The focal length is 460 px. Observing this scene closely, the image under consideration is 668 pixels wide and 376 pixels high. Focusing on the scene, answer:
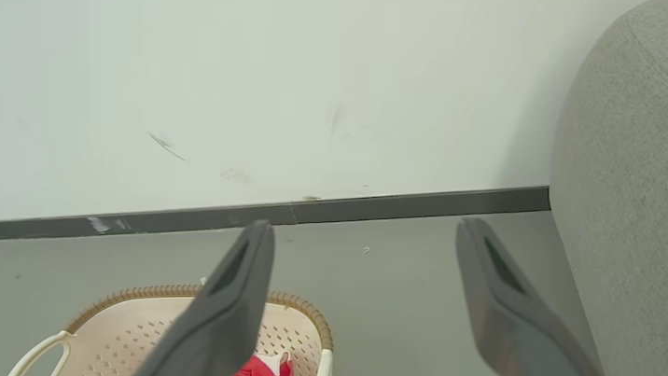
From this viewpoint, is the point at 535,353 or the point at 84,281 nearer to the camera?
the point at 535,353

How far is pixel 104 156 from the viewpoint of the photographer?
707 millimetres

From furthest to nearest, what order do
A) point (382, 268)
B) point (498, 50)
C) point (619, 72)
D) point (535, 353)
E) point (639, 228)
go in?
1. point (382, 268)
2. point (498, 50)
3. point (619, 72)
4. point (639, 228)
5. point (535, 353)

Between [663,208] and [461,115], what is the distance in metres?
0.322

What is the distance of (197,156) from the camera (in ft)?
2.243

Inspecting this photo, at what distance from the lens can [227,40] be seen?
21.77 inches

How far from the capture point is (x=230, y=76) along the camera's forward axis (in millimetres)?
585

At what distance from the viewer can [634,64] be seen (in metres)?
0.342

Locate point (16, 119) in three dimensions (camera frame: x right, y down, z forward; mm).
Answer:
(-462, -100, 676)

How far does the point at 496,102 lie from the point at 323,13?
0.750 ft

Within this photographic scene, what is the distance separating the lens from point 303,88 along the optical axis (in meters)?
0.582

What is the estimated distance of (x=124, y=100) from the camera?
2.069 feet

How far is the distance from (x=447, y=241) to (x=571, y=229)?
9.34 inches

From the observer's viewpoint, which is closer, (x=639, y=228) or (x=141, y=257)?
(x=639, y=228)

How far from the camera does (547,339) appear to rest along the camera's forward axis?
72 millimetres

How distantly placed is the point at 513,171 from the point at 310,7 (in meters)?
0.339

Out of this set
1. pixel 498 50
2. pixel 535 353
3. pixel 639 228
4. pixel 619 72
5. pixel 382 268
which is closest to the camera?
pixel 535 353

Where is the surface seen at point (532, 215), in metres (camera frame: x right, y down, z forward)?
(0.292, 0.041, 0.675)

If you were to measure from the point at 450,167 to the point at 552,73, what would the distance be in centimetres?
17.5

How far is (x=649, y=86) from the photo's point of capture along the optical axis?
31.9 cm

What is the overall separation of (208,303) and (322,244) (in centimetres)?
62.9

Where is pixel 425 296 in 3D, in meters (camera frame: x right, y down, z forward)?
(0.123, 0.144, 0.607)

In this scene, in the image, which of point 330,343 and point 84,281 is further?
point 84,281
